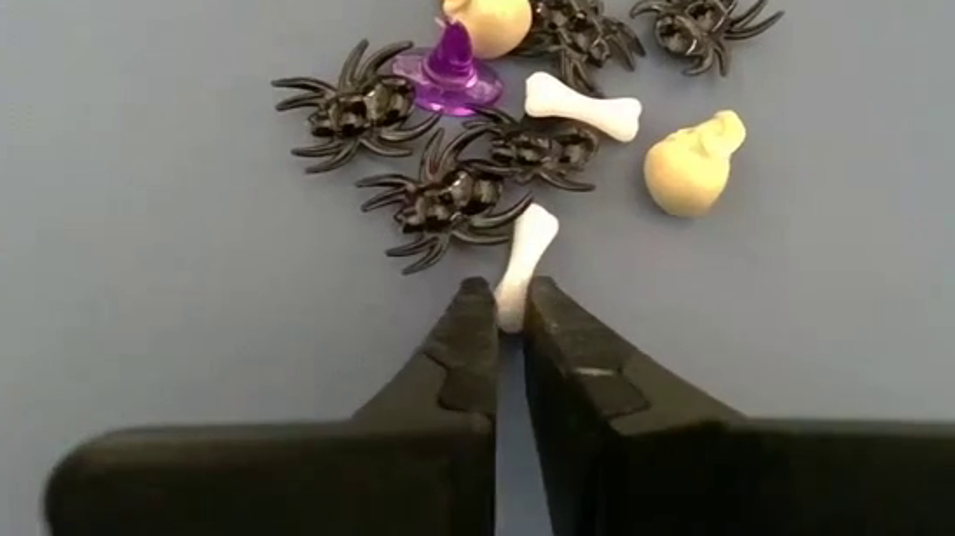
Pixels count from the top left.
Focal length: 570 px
Operator: To put the dark spider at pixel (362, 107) on the opposite side of the white bone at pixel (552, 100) in the camera's view, should it be moved right or left?
Robot: right
Operator: Would it be a mistake to describe the white bone as being to the right of the dark spider in this photo?
Robot: no
